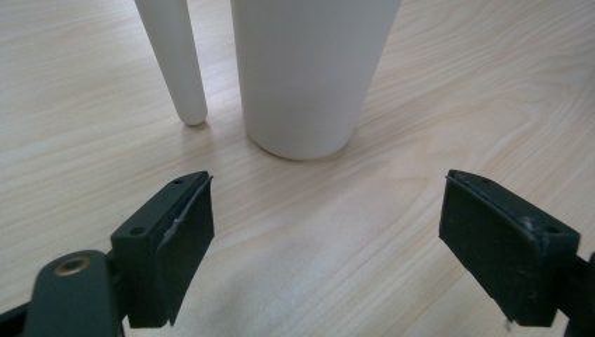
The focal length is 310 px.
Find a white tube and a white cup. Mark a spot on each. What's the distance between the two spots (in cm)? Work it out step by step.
White tube: pixel (164, 13), depth ~ 12.9 cm
White cup: pixel (310, 42), depth ~ 11.4 cm
Offset in the image plane ~ 6.5 cm
Depth offset = 12.9 - 11.4 = 1.5 cm
Straight-line distance = sqrt(offset in the image plane**2 + depth offset**2) = sqrt(6.5**2 + 1.5**2) = 6.7 cm
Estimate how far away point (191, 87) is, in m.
0.165
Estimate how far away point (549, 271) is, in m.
0.062
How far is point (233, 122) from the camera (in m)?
0.194
